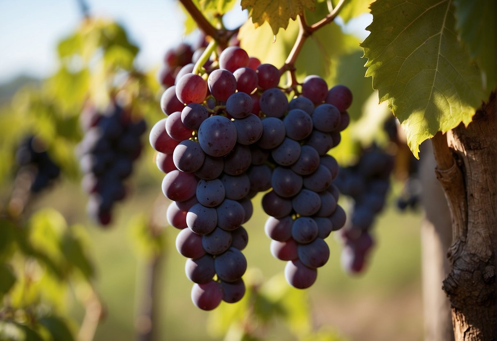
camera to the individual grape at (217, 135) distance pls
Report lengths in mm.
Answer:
Roughly 290 mm
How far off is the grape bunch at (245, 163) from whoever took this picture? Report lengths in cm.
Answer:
Roughly 30.9 cm
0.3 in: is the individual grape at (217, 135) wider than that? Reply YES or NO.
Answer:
YES
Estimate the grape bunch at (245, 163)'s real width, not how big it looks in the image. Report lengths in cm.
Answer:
Roughly 9.1 cm
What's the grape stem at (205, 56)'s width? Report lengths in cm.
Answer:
Roughly 0.4 cm
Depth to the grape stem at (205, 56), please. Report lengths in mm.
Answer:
Roughly 332 mm
